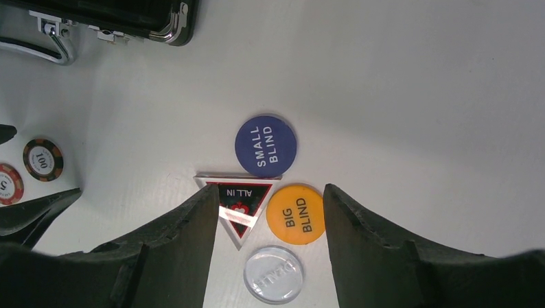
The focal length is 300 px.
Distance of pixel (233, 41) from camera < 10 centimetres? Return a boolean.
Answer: false
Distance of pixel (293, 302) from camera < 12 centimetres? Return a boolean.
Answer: false
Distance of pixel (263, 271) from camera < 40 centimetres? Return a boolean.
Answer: true
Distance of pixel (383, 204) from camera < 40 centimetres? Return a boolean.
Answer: true
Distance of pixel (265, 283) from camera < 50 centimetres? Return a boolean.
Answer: true
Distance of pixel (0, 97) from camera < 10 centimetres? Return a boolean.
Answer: false
